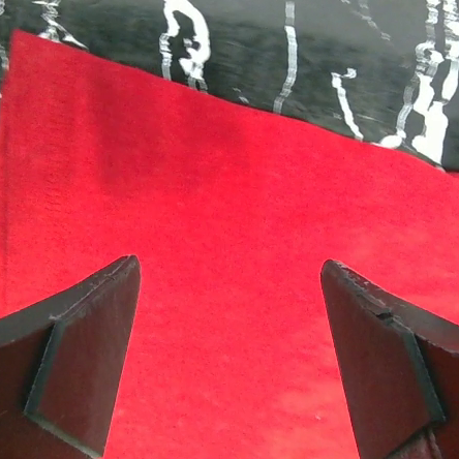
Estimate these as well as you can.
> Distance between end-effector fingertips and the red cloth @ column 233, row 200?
Close to 0.056 metres.
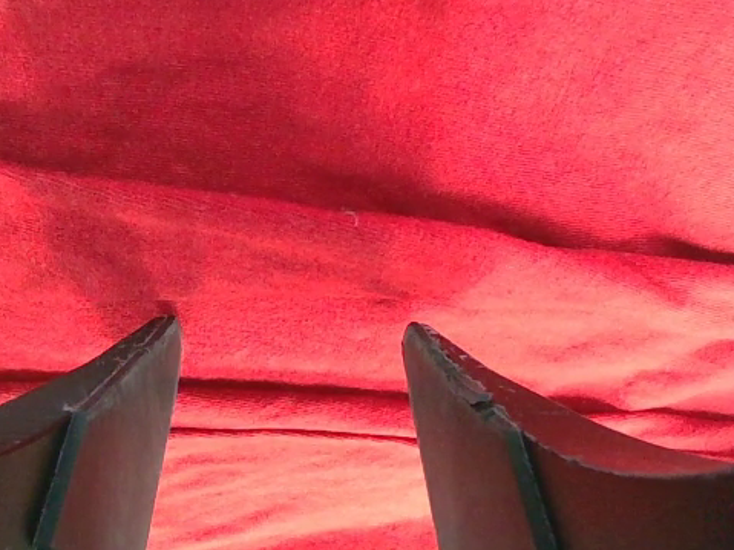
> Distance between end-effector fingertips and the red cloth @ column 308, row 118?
Close to 0.055 metres.
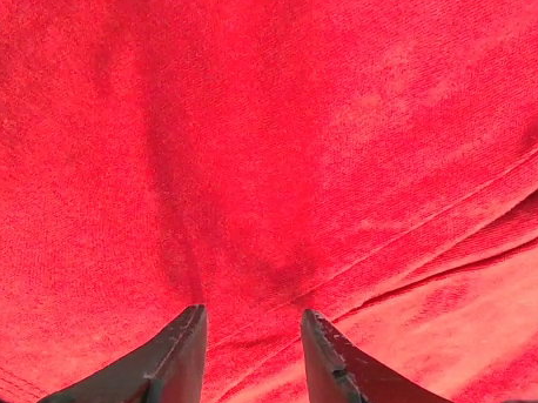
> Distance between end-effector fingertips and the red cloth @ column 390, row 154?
Close to 0.066 metres.
